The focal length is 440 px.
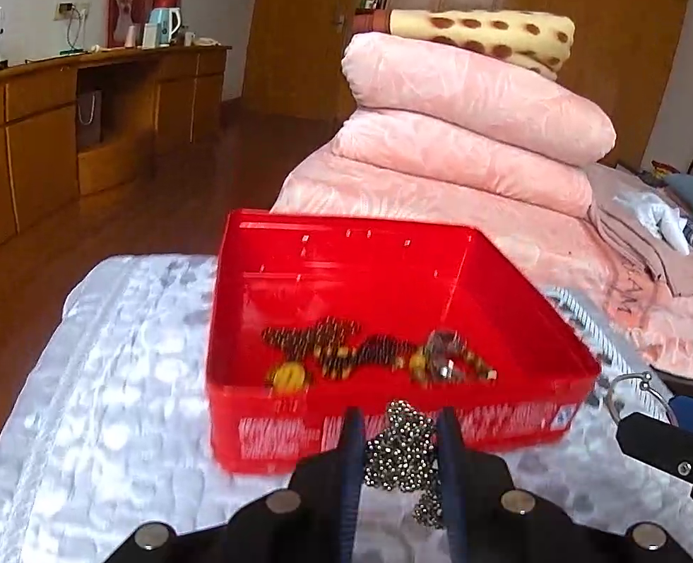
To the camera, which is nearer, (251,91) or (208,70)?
(208,70)

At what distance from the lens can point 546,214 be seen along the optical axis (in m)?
0.93

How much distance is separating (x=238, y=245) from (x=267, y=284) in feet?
0.15

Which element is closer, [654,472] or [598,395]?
[654,472]

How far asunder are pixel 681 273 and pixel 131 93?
2407 mm

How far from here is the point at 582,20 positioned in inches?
100.60

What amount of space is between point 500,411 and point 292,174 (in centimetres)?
73.9

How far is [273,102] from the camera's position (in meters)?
3.86

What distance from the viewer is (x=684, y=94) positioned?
2.31m

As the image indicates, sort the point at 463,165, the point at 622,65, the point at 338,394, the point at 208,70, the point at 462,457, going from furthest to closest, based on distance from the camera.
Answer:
the point at 622,65 → the point at 208,70 → the point at 463,165 → the point at 338,394 → the point at 462,457

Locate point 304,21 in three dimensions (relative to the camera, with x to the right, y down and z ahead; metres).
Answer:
(-0.444, -2.362, 3.445)

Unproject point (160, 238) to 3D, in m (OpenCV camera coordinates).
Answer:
(-0.683, -0.165, 1.490)

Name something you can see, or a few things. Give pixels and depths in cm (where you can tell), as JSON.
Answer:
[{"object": "spotted blanket", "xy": [482, 36], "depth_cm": 84.6}, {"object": "wooden sideboard", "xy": [8, 148]}, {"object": "bunched metal bead chain", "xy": [400, 453]}, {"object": "red box", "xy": [398, 305], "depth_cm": 40.7}]

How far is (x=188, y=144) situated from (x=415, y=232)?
242.2cm

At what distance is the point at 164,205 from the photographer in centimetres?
173.5

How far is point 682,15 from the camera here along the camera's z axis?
223.9cm

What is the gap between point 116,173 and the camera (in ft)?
5.75

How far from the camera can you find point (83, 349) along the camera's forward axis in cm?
29.0
